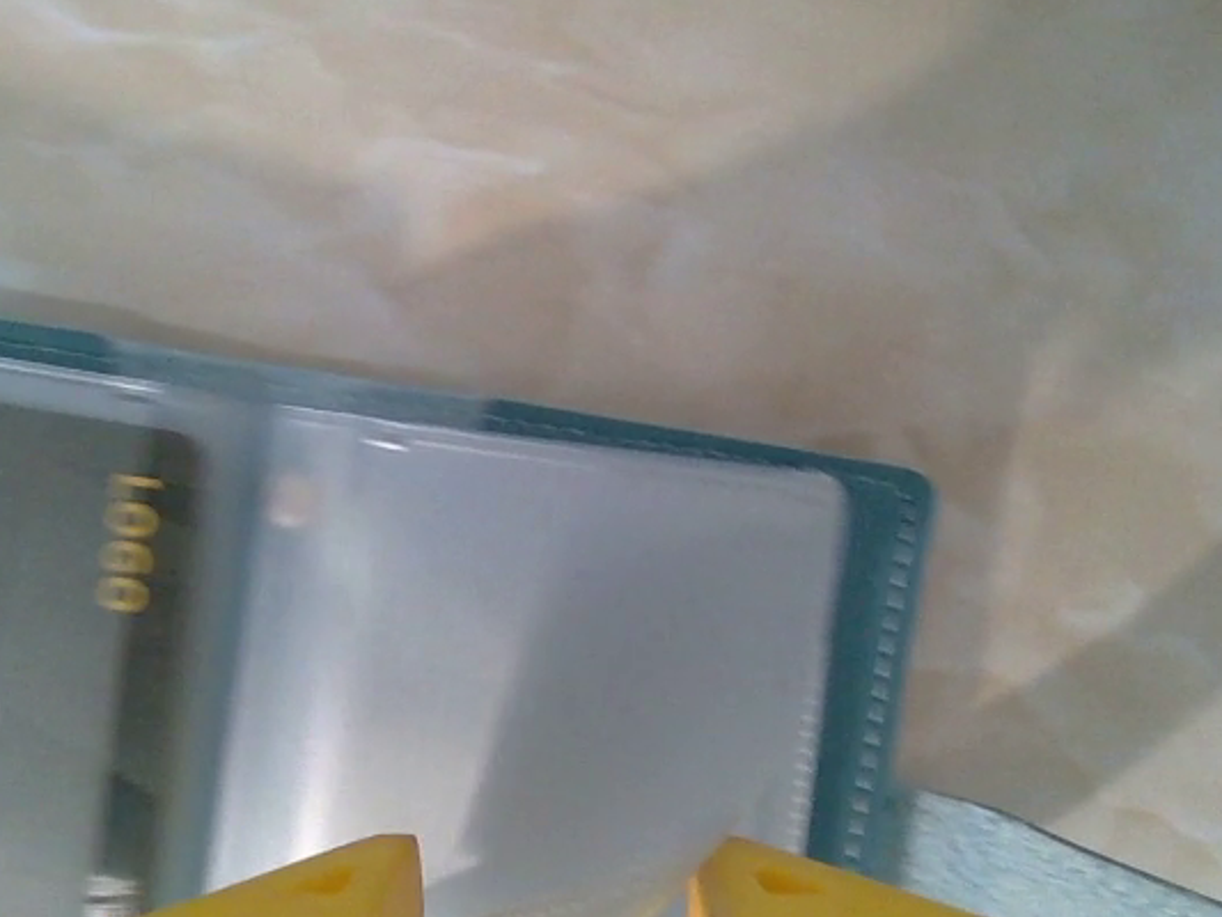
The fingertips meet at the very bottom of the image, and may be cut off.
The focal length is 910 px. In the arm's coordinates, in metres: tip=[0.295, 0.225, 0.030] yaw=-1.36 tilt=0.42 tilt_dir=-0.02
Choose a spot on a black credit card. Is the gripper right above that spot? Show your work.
Black credit card: at (5, 544)
Where the gripper would land: (543, 825)
Error right in the image ≈ -0.060 m
Error up in the image ≈ 0.035 m
Image right, in the arm's axes = (cos(yaw), sin(yaw)) = (cos(-1.36), sin(-1.36)) = (0.209, -0.978)
Image up, in the arm's axes = (-sin(yaw), cos(yaw)) = (0.978, 0.209)
Move = error right × image right + error up × image up = -0.060 × (0.209, -0.978) + 0.035 × (0.978, 0.209) = (0.022, 0.066) m
Goal = tip + move = (0.295, 0.225) + (0.022, 0.066) = (0.317, 0.291) m
Distance to move = √(0.022² + 0.066²) = 0.070 m
Lined up (within 0.02 m)? 0.070 ≥ 0.02, so no
